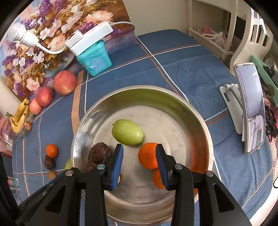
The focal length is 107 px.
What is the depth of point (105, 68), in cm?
26.8
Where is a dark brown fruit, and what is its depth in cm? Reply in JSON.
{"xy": [99, 155], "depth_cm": 15.5}
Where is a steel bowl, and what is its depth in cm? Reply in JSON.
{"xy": [174, 111], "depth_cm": 17.1}
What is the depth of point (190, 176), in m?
0.065
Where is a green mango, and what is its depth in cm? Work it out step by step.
Position in the image: (128, 132)
Edge pixels: (112, 129), (144, 135)
Apparent span = sqrt((144 - 112)**2 + (135 - 129)**2) = 33 px
True span ~ 5.0 cm
Depth = focal length * true span / apparent span = 107 * 5.0 / 33 = 16.2 cm
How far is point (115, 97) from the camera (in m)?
0.189
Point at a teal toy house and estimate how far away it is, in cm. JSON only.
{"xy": [94, 61], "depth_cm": 23.2}
